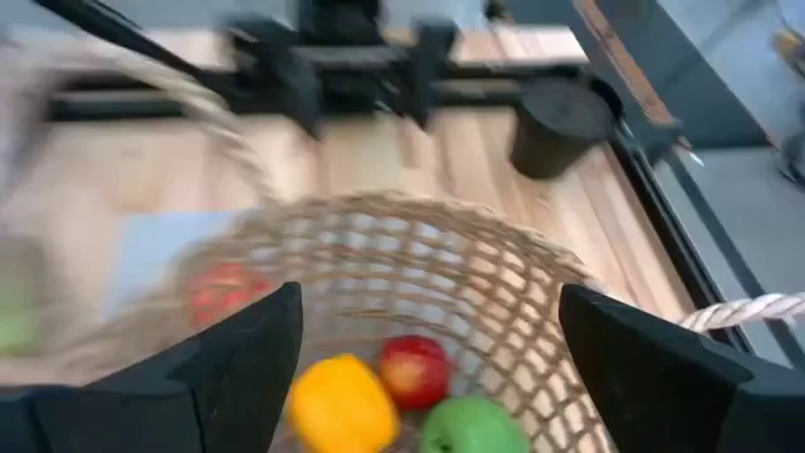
- gripper aperture needed for the red apple at pixel x=415, y=366, in mm?
= 54
- Estimate the distance between the camera and the red apple at pixel x=415, y=366. [mm]
= 311
- If you stretched a string from the pepper at pixel x=342, y=413 straight to the green pear at pixel x=471, y=427, how long would it be, in mm?
= 89
